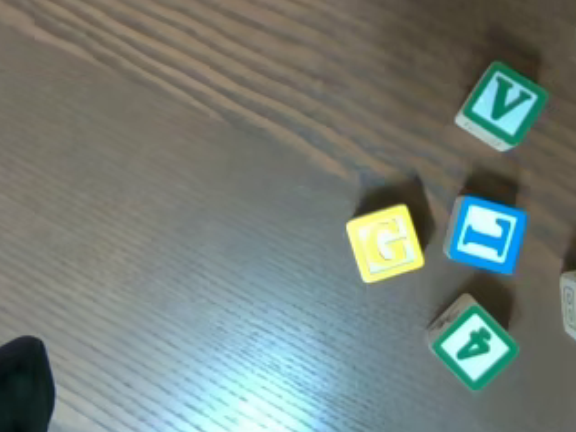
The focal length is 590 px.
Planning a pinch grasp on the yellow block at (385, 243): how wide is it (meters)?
0.030 m
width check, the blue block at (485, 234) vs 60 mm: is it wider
no
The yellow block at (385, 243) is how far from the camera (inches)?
10.9 in
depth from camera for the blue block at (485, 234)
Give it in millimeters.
271 mm
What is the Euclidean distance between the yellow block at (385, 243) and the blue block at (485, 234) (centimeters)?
4.6 cm
